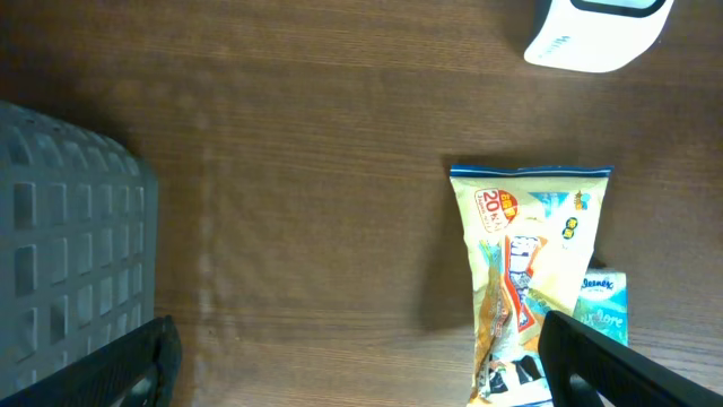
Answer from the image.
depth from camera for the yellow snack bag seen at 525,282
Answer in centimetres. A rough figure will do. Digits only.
32

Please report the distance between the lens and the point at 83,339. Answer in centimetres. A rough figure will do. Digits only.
25

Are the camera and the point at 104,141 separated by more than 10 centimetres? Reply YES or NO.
YES

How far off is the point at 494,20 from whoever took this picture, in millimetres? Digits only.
353

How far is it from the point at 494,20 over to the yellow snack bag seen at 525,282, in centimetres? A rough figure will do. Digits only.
25

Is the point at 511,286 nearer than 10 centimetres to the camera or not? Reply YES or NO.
NO

